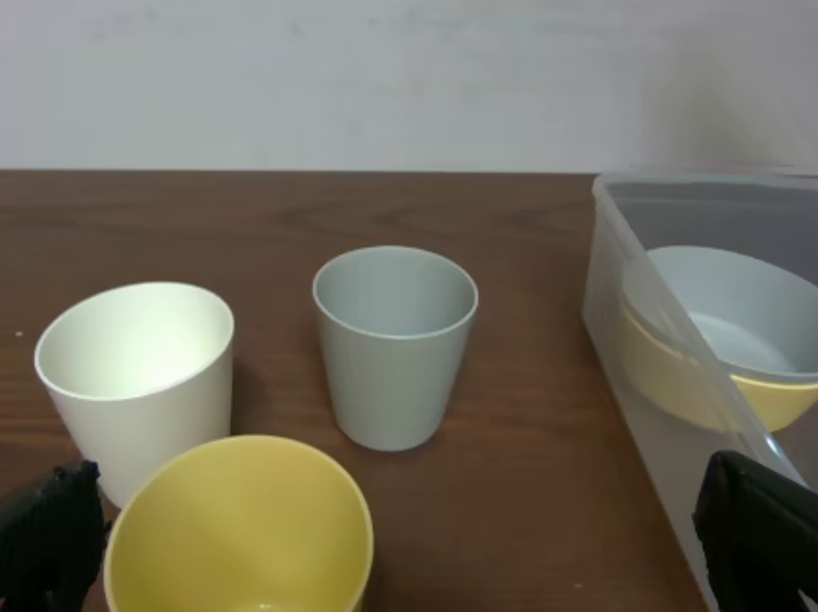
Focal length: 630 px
**what's the side-to-side gap from the fingers to the yellow bowl at (688, 388)
Use centimeters.**
Right by 11.9 centimeters

**How far forward is the yellow bowl at (688, 388), measured from the fingertips along where the gripper points? Use centimeters.**
Approx. 12.9 centimeters

